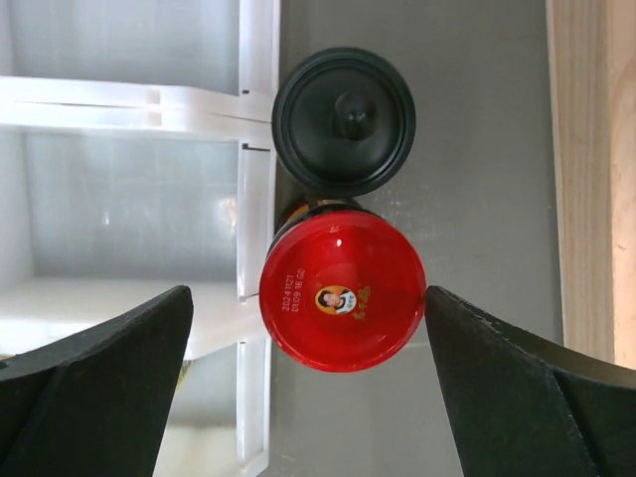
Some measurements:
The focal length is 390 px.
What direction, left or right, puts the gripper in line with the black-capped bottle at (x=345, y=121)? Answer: Right.
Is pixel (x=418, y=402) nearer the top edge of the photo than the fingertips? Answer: No.
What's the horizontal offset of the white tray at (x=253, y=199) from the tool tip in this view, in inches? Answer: Left 1.4 in.
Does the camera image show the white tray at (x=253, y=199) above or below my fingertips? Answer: Above.
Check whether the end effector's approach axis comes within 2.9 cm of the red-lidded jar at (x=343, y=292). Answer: Yes.
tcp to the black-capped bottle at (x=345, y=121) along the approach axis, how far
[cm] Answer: 3.3 cm.
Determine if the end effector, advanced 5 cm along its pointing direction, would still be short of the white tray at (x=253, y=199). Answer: Yes.
